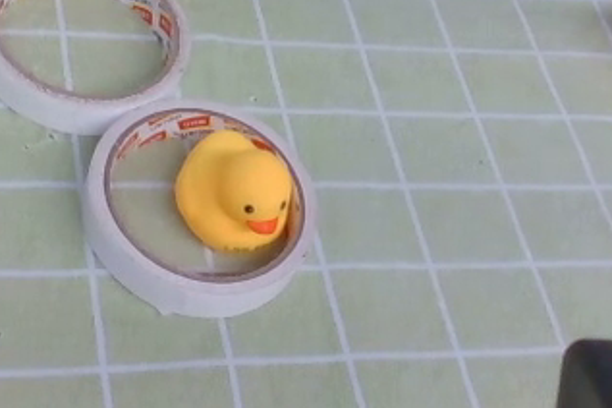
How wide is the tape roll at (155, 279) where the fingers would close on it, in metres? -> 0.095 m.
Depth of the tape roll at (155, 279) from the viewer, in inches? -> 17.2 in.
